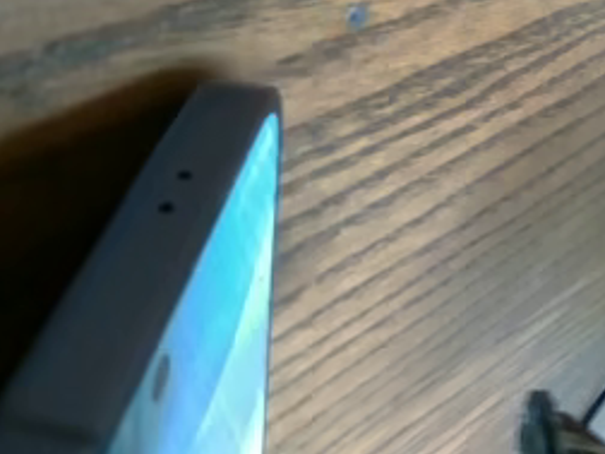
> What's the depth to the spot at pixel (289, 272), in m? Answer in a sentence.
The spot at pixel (289, 272) has a depth from the camera of 0.116 meters.
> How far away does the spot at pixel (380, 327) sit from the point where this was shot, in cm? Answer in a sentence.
In this image, the depth of the spot at pixel (380, 327) is roughly 15.0 centimeters.
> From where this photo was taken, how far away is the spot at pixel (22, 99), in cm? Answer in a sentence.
Looking through the camera, the spot at pixel (22, 99) is about 6.8 centimeters away.
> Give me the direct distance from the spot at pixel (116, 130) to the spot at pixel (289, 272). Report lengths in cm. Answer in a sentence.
The spot at pixel (289, 272) lies at a distance from the spot at pixel (116, 130) of about 4.4 centimeters.
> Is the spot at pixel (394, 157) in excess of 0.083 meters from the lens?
Yes
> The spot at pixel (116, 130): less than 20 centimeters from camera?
Yes
